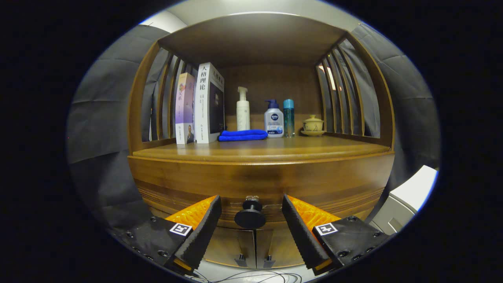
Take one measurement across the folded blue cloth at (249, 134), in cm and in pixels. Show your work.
Physical size ~ 13.2 cm
Opposite edges: (218, 136), (267, 134)
Size in the image = sqrt((267 - 218)**2 + (136 - 134)**2) = 49 px
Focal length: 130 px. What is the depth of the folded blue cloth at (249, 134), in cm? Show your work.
Distance = focal length * physical size / size in the image = 130 * 13.2 / 49 = 35.0 cm
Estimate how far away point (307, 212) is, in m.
0.10
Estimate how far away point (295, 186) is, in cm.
15.9
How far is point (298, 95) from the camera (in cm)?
46.5
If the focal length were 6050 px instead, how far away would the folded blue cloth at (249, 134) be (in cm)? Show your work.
Distance = focal length * physical size / size in the image = 6050 * 13.2 / 49 = 1629.8 cm
